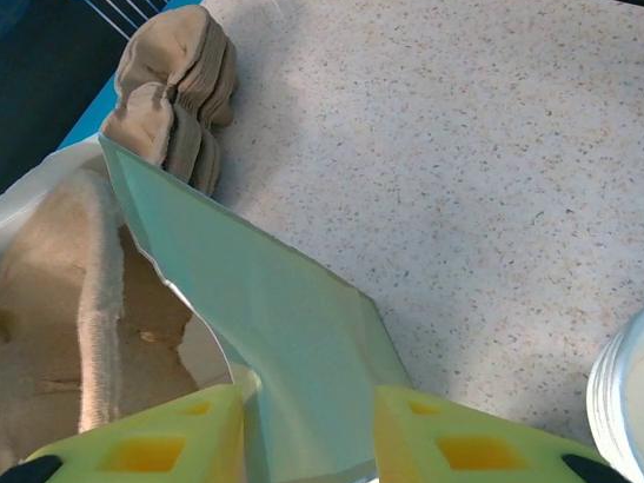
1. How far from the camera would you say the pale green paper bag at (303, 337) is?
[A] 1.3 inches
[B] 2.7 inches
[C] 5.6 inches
C
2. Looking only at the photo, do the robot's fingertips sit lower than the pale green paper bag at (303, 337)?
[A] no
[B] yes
B
